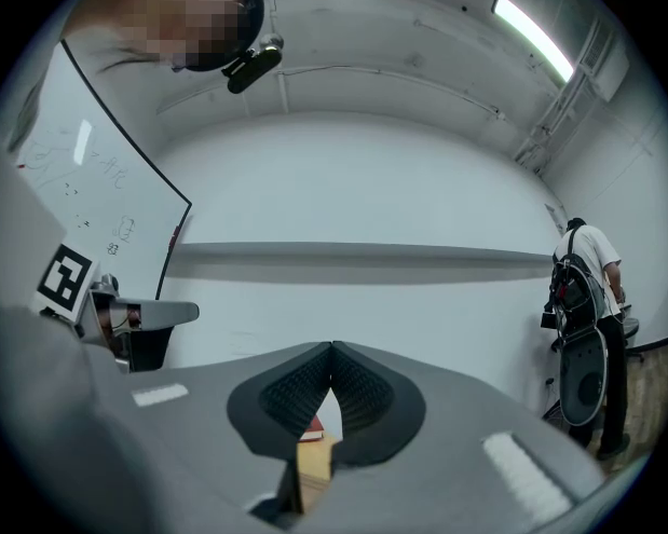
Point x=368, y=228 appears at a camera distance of 74.4 centimetres.
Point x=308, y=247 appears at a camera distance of 75.9 centimetres.
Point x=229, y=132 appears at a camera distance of 114.3 centimetres.
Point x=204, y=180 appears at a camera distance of 86.4 centimetres.
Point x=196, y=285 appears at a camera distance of 76.5 centimetres.
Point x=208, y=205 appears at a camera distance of 77.7 centimetres.
